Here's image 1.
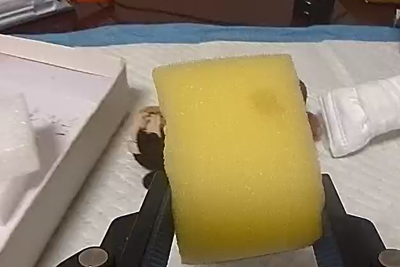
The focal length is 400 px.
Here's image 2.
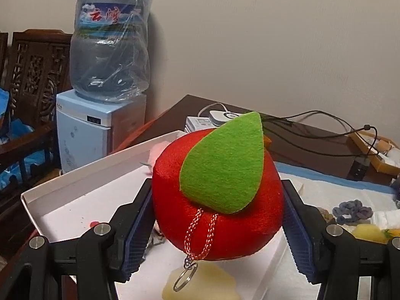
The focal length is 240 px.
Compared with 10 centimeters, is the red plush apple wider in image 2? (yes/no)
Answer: no
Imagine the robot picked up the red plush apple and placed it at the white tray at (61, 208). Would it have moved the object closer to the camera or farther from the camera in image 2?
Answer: farther
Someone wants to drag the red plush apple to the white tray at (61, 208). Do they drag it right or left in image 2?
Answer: left
